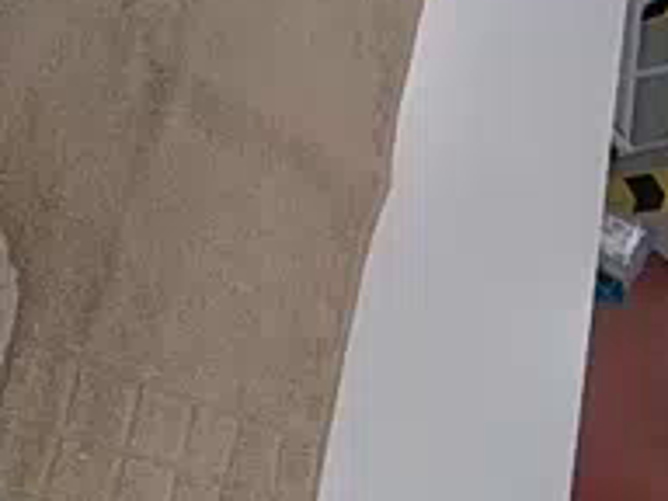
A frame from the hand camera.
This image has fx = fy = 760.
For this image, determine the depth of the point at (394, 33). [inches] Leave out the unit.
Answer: 18.2
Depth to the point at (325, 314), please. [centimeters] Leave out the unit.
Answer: 40.1
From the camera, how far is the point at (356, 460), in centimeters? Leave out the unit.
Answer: 41.1
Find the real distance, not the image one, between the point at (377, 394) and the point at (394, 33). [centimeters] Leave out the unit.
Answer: 21.3
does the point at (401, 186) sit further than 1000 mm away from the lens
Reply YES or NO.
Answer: NO
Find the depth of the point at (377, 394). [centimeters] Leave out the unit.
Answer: 42.7
